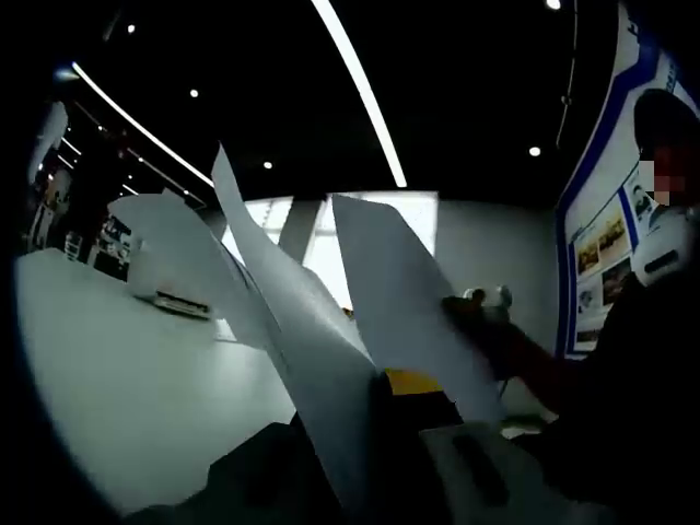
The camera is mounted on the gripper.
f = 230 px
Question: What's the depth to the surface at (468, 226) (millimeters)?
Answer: approximately 2579 mm

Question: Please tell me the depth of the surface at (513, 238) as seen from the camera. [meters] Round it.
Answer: approximately 2.33 m

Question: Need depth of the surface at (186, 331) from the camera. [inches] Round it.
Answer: approximately 16 in

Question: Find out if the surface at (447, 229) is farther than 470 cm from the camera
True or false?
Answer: false

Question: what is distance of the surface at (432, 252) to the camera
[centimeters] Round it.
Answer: approximately 262 cm

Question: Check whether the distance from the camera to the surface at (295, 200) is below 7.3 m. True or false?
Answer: true

